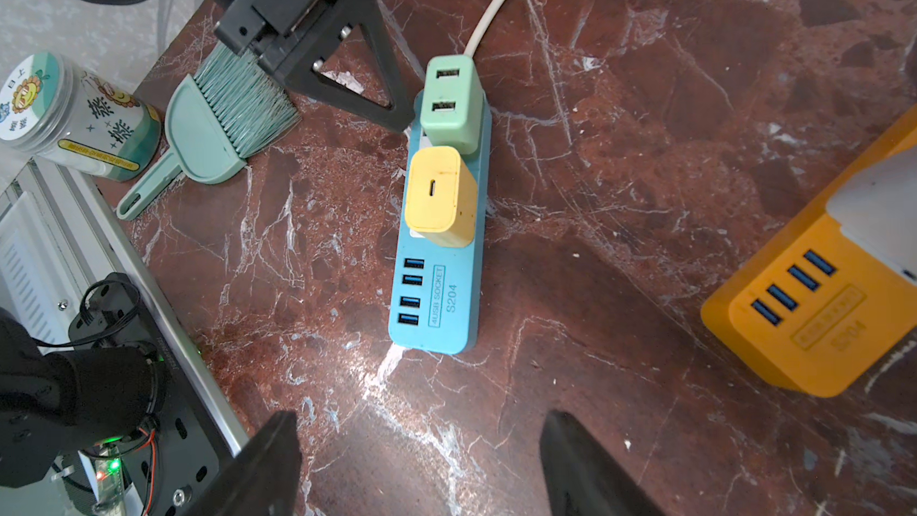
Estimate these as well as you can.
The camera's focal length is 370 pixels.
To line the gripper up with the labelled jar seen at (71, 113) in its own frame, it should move 28.6cm to the left and 2.4cm up.
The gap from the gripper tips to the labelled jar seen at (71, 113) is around 37.4cm.
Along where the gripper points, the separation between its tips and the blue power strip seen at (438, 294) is 11.3cm.
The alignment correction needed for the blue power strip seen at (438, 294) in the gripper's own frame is 0.9cm to the right and 4.8cm down.
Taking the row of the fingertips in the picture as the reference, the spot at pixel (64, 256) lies above it.
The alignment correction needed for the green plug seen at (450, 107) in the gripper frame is 1.4cm to the right and 4.9cm up.
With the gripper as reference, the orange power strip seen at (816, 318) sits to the right.
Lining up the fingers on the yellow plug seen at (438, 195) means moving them 0.8cm to the right and 1.4cm up.
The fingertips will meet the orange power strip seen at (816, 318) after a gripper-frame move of 17.5cm to the right, 2.3cm down and 6.7cm forward.
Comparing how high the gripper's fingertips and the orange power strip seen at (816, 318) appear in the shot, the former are lower.
